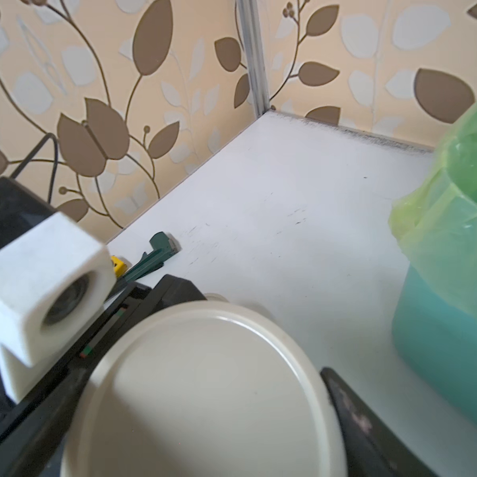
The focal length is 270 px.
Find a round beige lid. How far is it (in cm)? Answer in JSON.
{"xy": [206, 398], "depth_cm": 8.9}
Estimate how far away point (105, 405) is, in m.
0.09
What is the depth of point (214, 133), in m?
0.77
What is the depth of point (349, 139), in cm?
59.8
